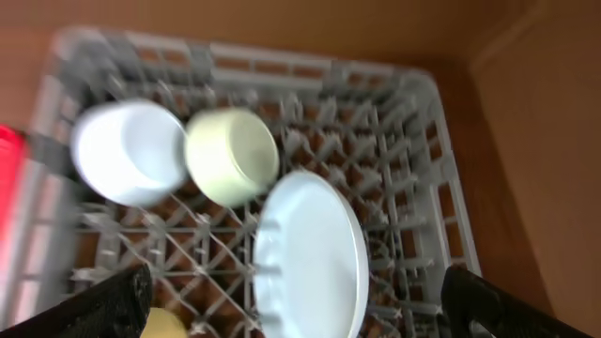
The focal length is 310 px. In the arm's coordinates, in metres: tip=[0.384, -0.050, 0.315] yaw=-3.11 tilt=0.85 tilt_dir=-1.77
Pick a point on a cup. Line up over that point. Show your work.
Cup: pixel (232, 159)
Where the gripper would land: (233, 289)
Error right in the picture ≈ -0.018 m
Error up in the picture ≈ 0.127 m
Picture right, in the arm's axes = (cos(yaw), sin(yaw)) = (cos(-3.11), sin(-3.11)) = (-1.000, -0.032)
Picture up, in the arm's axes = (-sin(yaw), cos(yaw)) = (0.032, -1.000)
Move = error right * picture right + error up * picture up = -0.018 * (-1.000, -0.032) + 0.127 * (0.032, -1.000) = (0.022, -0.126) m
Target = tip + move = (0.384, -0.050) + (0.022, -0.126) = (0.406, -0.176) m
Length of the move = sqrt(0.022^2 + (-0.126)^2) = 0.128 m
Lined up before the move (within 0.02 m)? 0.128 >= 0.02, so no
